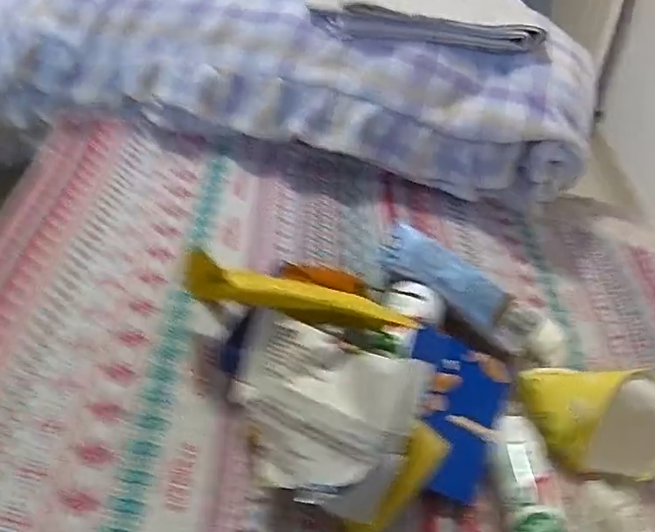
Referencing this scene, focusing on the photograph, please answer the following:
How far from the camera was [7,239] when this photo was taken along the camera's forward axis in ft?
1.227

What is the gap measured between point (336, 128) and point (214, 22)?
154 millimetres

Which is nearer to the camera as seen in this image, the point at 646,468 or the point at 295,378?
the point at 295,378

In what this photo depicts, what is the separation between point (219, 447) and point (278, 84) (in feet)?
1.106

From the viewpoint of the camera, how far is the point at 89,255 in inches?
14.88

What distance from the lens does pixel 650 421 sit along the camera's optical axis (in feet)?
1.035

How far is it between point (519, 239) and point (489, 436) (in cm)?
27.6

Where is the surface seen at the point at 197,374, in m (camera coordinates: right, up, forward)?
(-0.079, -0.066, 0.320)

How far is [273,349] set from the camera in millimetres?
262

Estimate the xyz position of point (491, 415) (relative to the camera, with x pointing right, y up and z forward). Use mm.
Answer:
(103, -84, 316)

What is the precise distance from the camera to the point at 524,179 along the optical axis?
0.515m

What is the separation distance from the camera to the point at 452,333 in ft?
1.269

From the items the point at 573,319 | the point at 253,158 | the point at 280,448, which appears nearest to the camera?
the point at 280,448

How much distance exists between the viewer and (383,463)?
226 millimetres

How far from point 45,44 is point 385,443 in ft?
1.729

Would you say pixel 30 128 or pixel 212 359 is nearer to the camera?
pixel 212 359

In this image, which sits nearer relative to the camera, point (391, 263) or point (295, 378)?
point (295, 378)

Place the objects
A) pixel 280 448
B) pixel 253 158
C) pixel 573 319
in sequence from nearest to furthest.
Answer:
pixel 280 448
pixel 573 319
pixel 253 158

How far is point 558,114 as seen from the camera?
1.546 ft

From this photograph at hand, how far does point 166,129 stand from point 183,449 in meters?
0.347

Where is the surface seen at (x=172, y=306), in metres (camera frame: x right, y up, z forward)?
(-0.104, -0.026, 0.359)

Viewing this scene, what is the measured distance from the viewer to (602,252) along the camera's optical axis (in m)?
0.553

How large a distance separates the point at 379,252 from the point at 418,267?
0.088 metres
